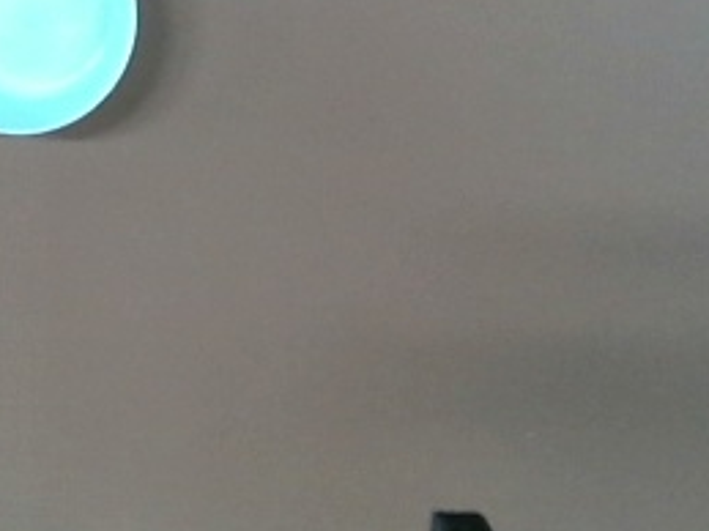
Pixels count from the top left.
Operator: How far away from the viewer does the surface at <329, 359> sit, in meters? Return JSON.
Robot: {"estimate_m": 0.61}
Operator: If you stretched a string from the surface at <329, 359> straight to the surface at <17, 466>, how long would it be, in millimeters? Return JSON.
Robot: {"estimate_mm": 190}
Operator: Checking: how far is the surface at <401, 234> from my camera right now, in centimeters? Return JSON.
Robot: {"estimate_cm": 59}
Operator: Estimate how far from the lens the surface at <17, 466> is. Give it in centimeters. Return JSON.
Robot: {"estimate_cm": 60}
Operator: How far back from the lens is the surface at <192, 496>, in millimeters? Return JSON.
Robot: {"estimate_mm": 620}
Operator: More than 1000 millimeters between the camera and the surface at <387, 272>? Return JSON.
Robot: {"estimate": false}
